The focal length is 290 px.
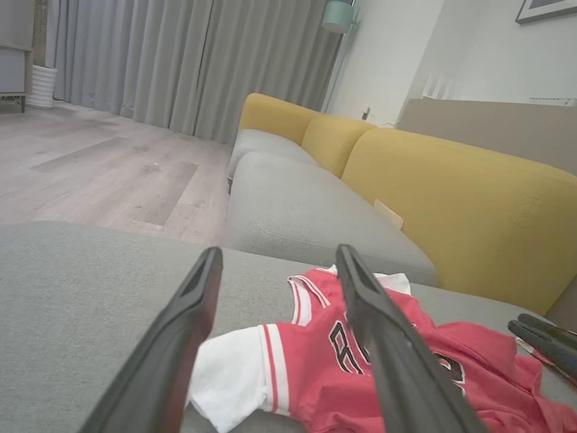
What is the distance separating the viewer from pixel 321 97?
3731 millimetres

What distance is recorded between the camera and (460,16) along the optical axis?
173.7cm

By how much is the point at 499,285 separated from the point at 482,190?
0.252m

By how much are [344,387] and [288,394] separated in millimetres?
54

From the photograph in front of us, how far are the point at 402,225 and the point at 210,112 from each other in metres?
3.120

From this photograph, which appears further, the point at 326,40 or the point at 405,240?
the point at 326,40

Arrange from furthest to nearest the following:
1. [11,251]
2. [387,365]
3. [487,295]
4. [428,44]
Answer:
[428,44] > [487,295] > [11,251] > [387,365]

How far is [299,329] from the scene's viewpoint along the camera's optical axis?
26.8 centimetres

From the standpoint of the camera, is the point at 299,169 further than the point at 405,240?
Yes

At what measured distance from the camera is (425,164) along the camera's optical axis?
1.067 metres

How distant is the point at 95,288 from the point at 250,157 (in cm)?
123.1

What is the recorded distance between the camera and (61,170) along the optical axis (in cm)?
146.2

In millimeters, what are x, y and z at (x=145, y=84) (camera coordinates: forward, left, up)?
(3330, 1642, 1516)

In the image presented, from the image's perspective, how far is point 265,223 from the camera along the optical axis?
726 millimetres

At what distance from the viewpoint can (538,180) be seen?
0.711m

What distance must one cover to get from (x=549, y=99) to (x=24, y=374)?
5.601ft

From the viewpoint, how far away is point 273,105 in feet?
9.383

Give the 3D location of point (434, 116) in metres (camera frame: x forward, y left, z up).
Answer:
(1.602, -0.776, 0.534)

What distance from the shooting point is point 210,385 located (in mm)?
211

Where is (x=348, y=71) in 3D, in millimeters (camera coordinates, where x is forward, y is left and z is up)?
(3084, -619, 1485)

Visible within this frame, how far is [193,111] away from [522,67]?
3.144m

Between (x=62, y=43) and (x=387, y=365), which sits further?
(x=62, y=43)

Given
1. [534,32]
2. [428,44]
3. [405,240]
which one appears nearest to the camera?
[405,240]
